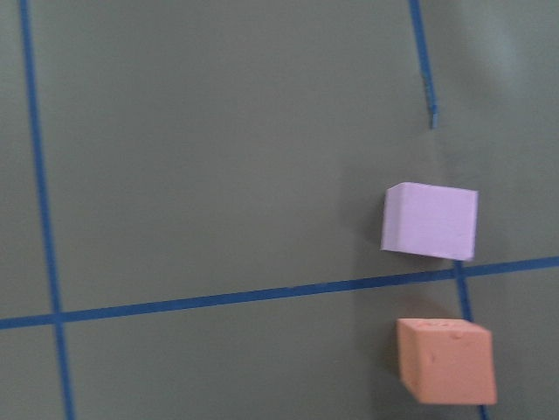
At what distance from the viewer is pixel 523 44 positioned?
38.8cm

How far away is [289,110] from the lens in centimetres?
38.7

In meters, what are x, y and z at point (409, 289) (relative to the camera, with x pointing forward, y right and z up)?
(0.377, 0.120, -0.071)

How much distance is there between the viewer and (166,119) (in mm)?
387

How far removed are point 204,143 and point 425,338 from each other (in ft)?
0.84

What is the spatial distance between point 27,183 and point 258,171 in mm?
220

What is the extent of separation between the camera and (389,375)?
14.67 inches

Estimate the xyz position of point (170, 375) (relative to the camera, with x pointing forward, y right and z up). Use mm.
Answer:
(375, -101, -150)

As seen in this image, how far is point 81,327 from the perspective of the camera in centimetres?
37.8

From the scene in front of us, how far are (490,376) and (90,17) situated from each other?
1.551 feet

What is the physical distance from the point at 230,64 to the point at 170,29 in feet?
0.22

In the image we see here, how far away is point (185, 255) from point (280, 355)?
12.7 centimetres

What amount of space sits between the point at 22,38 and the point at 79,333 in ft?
0.95

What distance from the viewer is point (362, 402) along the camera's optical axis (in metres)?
0.37

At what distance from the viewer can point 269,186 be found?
1.257 feet

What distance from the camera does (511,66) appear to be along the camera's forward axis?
0.39 metres

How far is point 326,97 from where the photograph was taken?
387 millimetres

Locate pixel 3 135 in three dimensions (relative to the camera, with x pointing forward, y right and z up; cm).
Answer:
(38.7, -26.4, 7.4)
